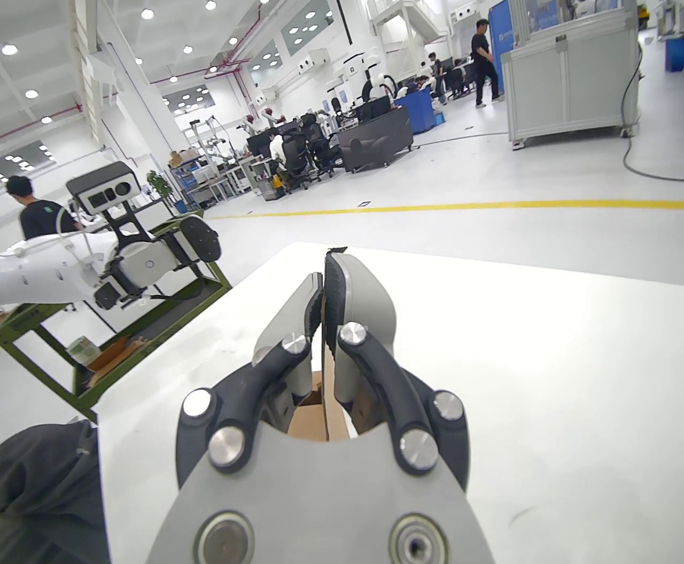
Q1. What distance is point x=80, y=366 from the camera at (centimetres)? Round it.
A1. about 90 centimeters

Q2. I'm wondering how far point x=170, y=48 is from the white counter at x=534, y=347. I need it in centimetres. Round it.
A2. about 752 centimeters

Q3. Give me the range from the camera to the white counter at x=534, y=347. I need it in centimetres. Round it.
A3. about 26 centimeters

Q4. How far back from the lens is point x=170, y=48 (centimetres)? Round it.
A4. about 495 centimeters

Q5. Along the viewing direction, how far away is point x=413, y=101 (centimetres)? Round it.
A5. about 378 centimeters

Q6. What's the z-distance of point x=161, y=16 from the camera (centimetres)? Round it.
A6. about 406 centimeters

